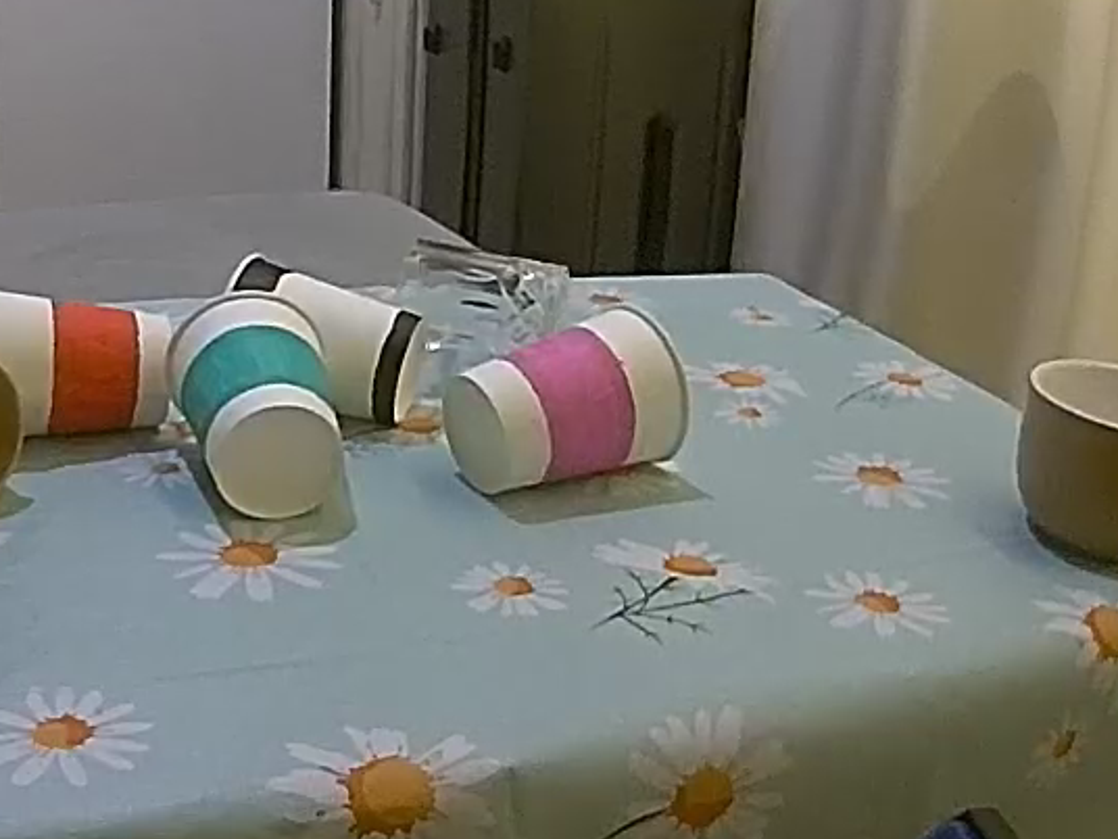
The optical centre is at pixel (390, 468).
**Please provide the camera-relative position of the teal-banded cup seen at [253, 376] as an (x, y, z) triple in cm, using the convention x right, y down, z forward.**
(-6.2, -3.7, 52.7)

